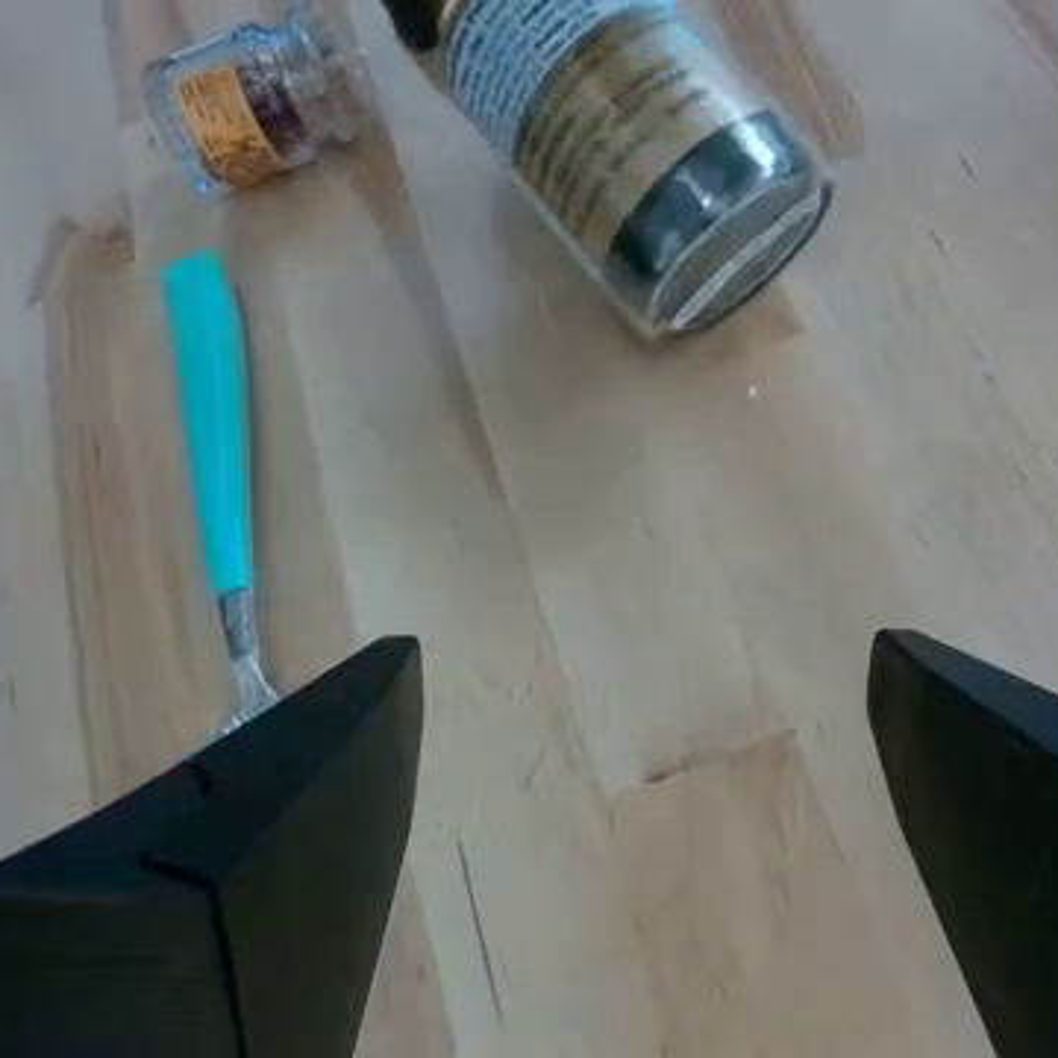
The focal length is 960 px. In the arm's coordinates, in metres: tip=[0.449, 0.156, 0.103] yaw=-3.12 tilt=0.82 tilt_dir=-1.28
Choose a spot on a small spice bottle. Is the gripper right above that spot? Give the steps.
Small spice bottle: at (254, 86)
Where the gripper would land: (762, 813)
Gap right in the image ≈ -0.125 m
Gap up in the image ≈ 0.198 m
Image right, in the arm's axes = (cos(yaw), sin(yaw)) = (cos(-3.12), sin(-3.12)) = (-1.000, -0.022)
Image up, in the arm's axes = (-sin(yaw), cos(yaw)) = (0.022, -1.000)
Move = gap right * image right + gap up * image up = -0.125 * (-1.000, -0.022) + 0.198 * (0.022, -1.000) = (0.129, -0.195) m
Goal = tip + move = (0.449, 0.156) + (0.129, -0.195) = (0.578, -0.039) m
Distance to move = sqrt(0.129^2 + (-0.195)^2) = 0.234 m
Lined up (within 0.02 m)? 0.234 >= 0.02, so no
